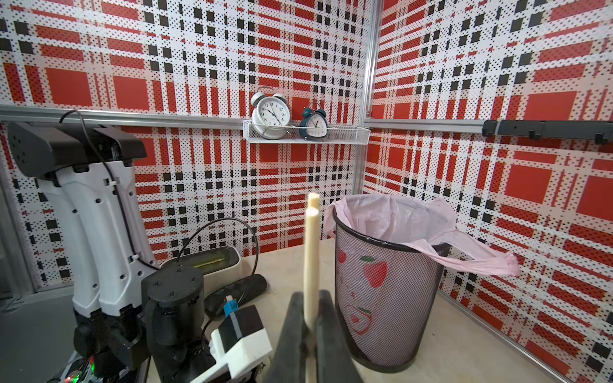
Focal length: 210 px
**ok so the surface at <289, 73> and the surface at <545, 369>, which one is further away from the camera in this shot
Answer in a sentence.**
My answer is the surface at <289, 73>.

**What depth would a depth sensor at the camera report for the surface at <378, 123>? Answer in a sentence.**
I'd estimate 811 mm.

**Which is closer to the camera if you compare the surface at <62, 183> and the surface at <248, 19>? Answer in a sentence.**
The surface at <62, 183> sits closer.

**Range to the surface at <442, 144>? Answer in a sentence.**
I'd say 631 mm.

